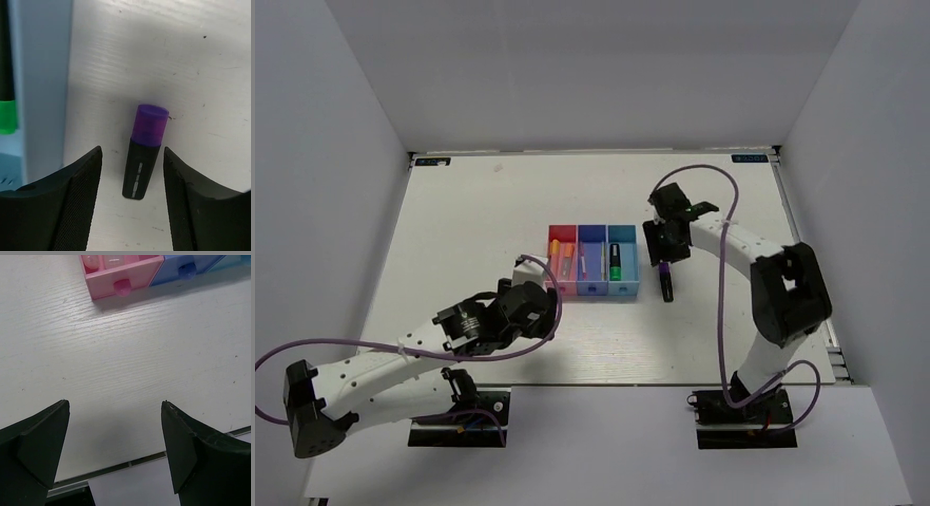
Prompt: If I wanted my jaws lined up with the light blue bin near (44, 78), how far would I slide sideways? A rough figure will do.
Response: 5 centimetres left

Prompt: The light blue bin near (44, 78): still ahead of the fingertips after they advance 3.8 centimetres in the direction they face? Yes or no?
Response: No

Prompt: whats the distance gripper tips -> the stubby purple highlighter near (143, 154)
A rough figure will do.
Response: 3 centimetres

